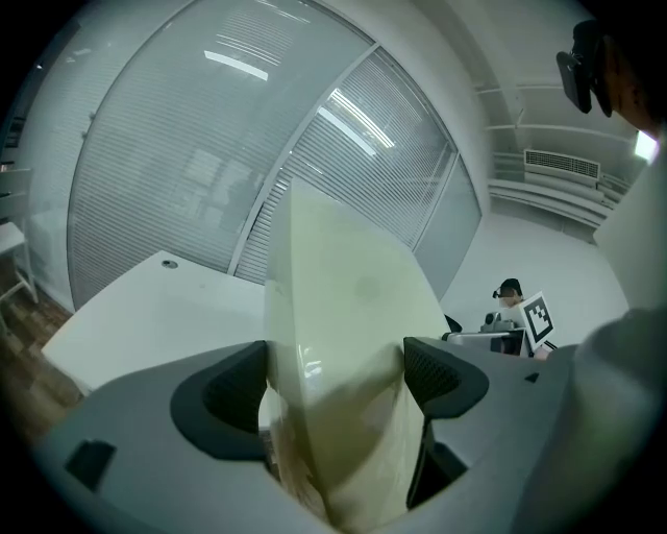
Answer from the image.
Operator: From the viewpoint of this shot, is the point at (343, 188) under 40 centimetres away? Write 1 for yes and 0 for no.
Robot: 0
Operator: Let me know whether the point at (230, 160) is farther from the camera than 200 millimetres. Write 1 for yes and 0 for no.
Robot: 1
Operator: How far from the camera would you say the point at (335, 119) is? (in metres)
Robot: ~0.603 metres
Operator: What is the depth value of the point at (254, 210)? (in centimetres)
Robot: ~61.0 centimetres
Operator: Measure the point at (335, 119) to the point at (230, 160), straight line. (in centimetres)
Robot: ~52.0 centimetres
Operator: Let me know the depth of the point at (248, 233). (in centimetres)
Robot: ~63.2 centimetres
